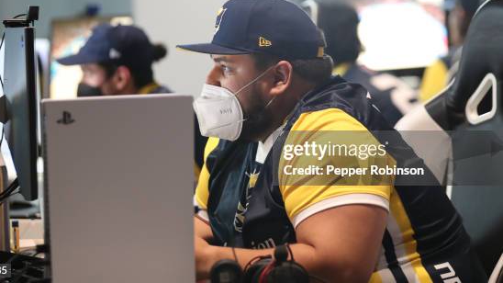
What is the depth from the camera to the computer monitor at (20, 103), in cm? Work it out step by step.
Opposite edges: (17, 27), (24, 197)
Physical span across the line of sight ≈ 33.1 cm
Apparent span = √((24 − 17)² + (197 − 27)²) = 170 px
Focal length ≈ 1400 px
Distance = focal length × physical span / apparent span = 1400 × 33.1 / 170 = 272.6 cm
